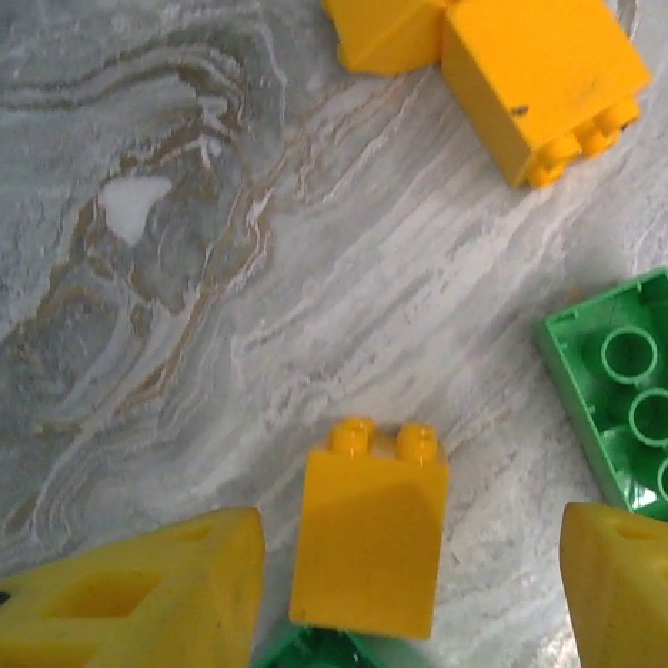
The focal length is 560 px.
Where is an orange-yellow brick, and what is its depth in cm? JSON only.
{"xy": [368, 541], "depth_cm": 12.1}
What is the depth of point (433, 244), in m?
0.156
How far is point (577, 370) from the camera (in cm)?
14.5
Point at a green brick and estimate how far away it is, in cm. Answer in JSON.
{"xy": [654, 406], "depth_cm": 13.6}
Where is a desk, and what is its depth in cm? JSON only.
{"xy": [153, 269], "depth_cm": 16.0}
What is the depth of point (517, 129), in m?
0.125
